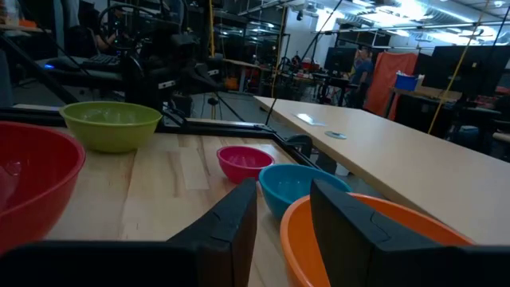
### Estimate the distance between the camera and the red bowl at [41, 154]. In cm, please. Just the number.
32.0

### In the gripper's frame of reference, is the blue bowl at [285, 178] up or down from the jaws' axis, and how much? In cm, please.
down by 16.8

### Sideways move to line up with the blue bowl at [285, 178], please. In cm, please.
right by 4.0

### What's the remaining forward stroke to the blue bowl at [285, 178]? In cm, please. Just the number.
32.5

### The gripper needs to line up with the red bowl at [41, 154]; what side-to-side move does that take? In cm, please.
left by 28.0

